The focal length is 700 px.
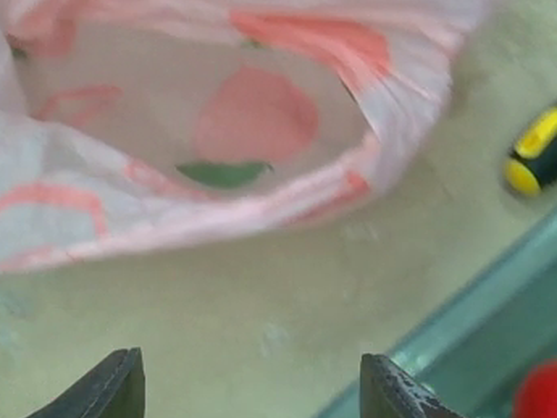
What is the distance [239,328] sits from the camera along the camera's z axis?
13.85 inches

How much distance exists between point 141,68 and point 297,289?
169mm

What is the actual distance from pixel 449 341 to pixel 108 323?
194 mm

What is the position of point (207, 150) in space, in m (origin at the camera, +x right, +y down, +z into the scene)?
(-0.040, -0.032, 0.392)

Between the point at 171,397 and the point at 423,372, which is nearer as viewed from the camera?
the point at 423,372

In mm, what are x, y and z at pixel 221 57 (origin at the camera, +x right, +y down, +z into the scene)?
(-33, -87, 412)

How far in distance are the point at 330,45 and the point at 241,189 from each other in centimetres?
11.8

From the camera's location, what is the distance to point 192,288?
0.366 metres

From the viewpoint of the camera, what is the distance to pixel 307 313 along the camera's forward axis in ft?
1.138

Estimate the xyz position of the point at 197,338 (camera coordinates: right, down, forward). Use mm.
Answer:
(-41, 66, 355)

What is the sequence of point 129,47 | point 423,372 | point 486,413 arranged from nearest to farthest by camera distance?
point 423,372 → point 486,413 → point 129,47

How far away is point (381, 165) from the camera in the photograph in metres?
0.262

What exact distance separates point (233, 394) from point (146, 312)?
0.215 ft

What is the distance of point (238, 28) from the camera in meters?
0.300

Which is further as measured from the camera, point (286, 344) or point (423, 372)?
point (286, 344)

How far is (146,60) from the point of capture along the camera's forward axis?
424 mm

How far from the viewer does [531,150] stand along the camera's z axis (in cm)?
32.3

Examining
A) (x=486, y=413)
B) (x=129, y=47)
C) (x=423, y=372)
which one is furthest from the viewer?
(x=129, y=47)

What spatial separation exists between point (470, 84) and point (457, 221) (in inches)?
3.00

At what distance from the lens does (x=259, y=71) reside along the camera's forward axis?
1.324 feet

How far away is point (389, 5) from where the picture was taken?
0.874 feet

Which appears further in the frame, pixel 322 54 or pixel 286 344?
pixel 286 344

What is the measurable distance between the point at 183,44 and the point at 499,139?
0.624ft
